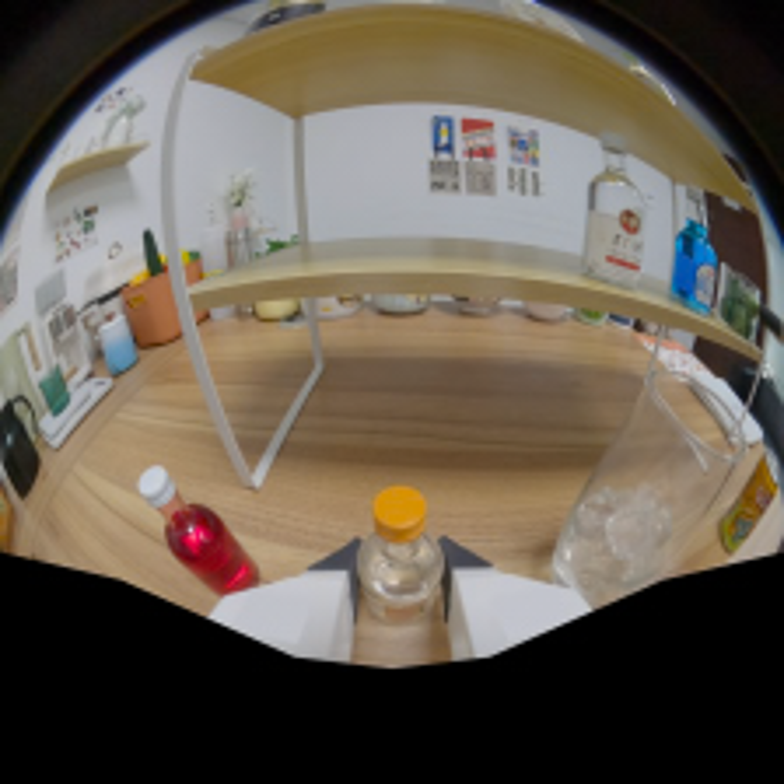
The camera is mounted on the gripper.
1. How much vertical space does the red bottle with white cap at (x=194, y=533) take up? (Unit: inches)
3.8 in.
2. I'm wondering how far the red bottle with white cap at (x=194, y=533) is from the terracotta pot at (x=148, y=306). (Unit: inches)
22.5 in.
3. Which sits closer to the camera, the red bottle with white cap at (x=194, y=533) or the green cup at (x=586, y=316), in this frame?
The red bottle with white cap.
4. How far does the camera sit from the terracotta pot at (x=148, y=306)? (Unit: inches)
17.6 in.
